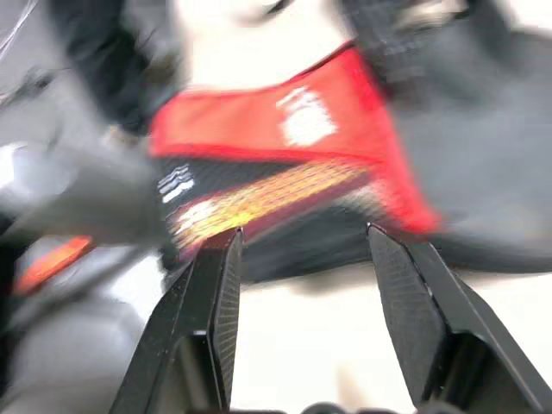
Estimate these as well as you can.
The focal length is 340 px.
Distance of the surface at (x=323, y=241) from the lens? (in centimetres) Estimated at 16.9 cm.
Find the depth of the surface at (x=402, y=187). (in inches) 6.9 in or so.
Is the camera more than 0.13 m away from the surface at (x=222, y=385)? No
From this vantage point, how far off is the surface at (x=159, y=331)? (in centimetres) About 6.1 cm from the camera.
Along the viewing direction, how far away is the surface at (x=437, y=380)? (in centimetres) About 6.4 cm.
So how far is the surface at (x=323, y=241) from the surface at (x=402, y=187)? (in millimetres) The distance is about 50 mm.
